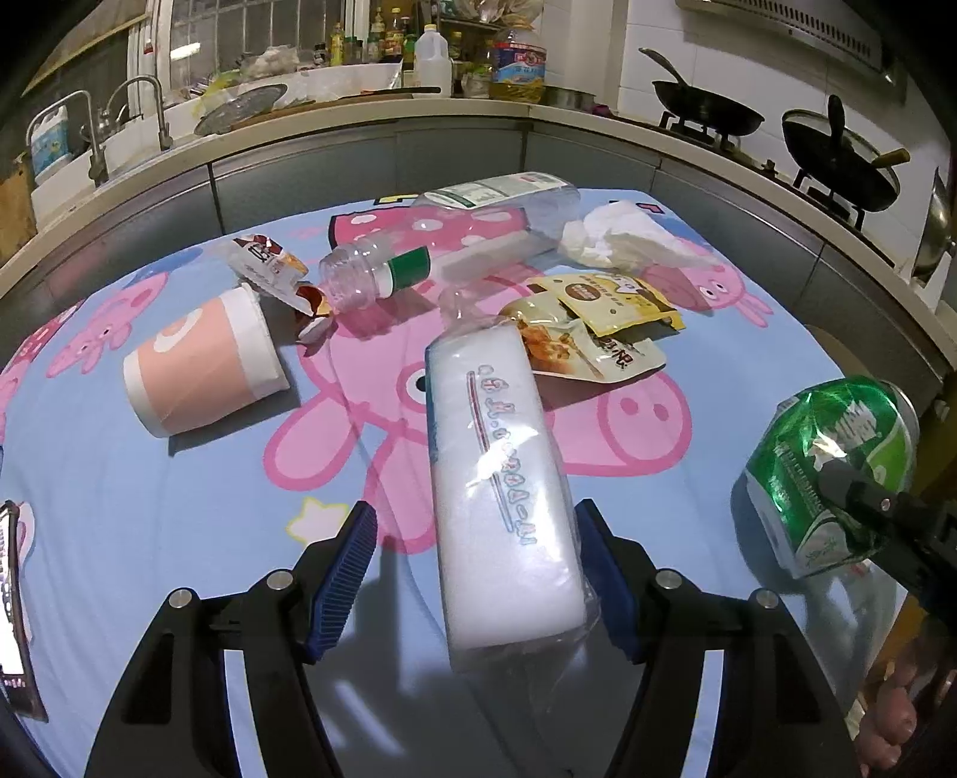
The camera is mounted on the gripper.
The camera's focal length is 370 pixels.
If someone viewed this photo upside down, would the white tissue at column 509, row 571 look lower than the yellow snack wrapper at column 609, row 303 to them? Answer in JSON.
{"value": "no"}

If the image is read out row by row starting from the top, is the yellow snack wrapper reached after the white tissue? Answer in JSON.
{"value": "no"}

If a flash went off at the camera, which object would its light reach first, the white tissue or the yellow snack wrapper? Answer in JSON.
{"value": "the white tissue"}

